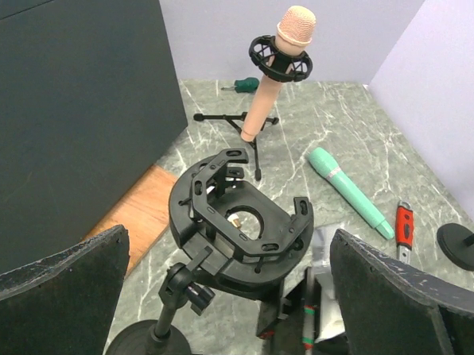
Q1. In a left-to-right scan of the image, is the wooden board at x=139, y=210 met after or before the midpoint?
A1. Before.

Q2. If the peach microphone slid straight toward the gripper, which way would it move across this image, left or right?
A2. Left.

